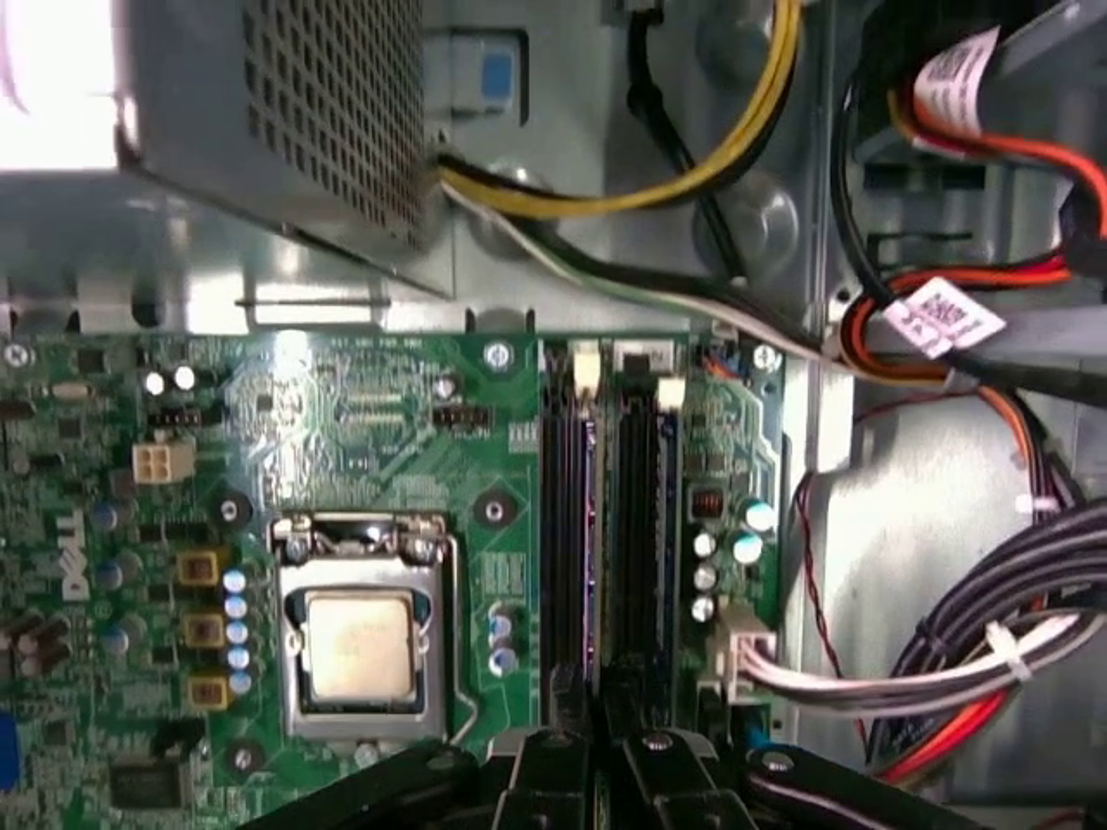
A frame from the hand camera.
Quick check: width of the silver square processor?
About 0.030 m across.

